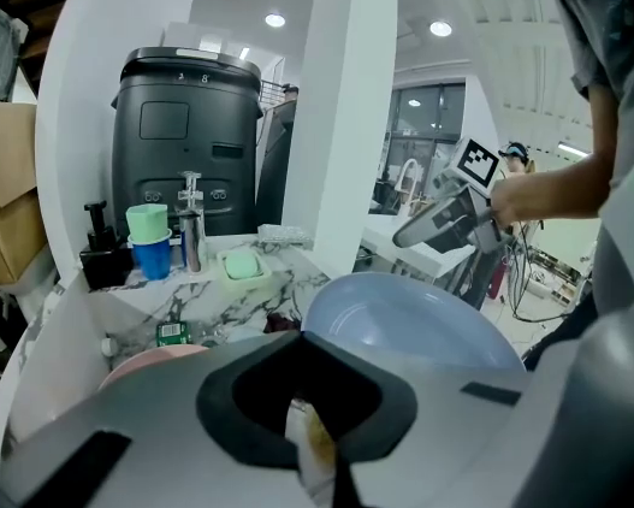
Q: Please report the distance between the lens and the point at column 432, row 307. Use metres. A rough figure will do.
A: 0.24 m
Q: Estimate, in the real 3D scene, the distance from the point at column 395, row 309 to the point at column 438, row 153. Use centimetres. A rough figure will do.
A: 610 cm
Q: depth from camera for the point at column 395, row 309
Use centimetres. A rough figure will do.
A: 24 cm
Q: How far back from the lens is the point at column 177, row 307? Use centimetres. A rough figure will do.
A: 27 cm
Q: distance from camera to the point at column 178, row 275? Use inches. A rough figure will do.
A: 11 in
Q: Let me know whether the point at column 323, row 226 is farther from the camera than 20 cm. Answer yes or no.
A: yes
